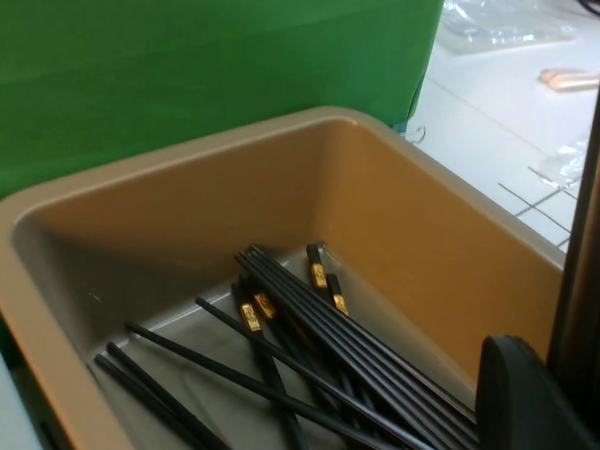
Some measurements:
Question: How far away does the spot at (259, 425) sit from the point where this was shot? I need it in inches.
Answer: 11 in

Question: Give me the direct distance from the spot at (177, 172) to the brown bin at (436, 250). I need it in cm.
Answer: 15 cm

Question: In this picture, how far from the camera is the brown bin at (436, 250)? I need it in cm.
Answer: 32 cm

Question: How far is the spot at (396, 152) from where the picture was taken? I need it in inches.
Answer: 13 in

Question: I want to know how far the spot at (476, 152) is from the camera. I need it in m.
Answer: 0.50 m

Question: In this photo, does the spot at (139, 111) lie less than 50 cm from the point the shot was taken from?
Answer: Yep

